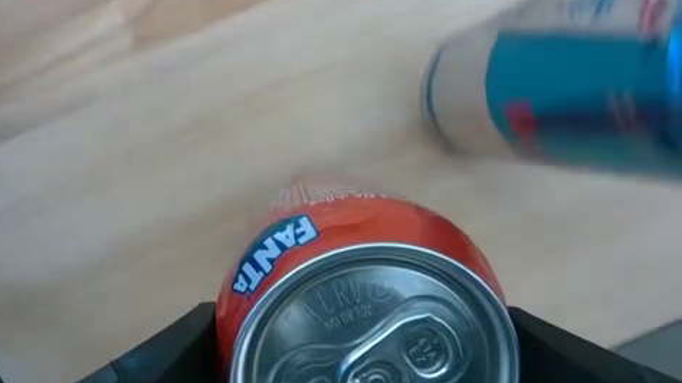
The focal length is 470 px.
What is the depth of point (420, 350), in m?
0.085
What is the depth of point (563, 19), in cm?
10.6
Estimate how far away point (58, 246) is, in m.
0.190
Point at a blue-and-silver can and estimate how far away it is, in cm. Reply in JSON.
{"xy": [612, 79], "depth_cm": 8.9}
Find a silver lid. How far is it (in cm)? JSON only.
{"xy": [376, 367], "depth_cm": 8.5}
